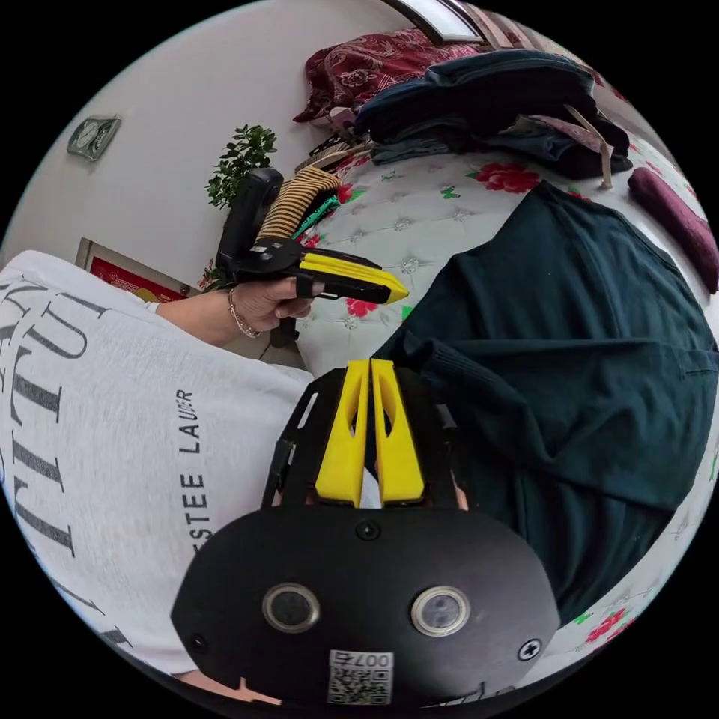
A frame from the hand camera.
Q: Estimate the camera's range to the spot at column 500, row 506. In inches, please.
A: 6.9 inches.
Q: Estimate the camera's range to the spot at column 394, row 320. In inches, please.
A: 13.0 inches.
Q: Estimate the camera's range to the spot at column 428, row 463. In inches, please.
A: 2.6 inches.
